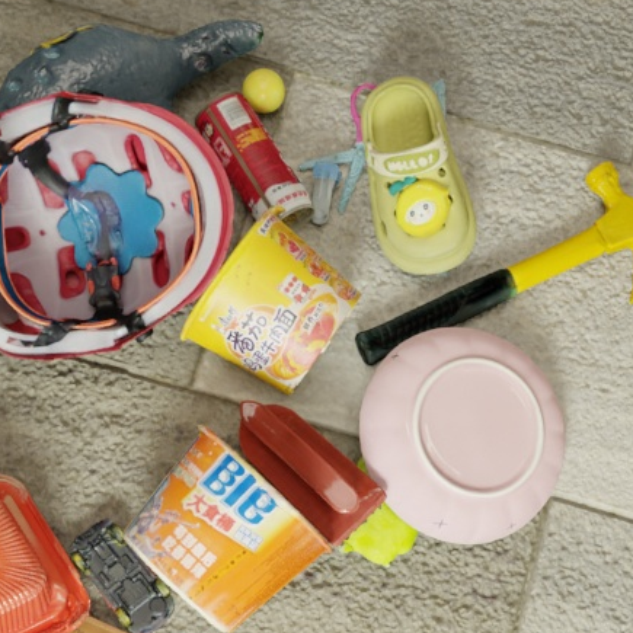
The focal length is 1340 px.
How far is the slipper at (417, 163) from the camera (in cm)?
119.7
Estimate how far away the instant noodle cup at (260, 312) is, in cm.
114.9
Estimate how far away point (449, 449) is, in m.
1.128
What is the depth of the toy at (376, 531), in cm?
115.7
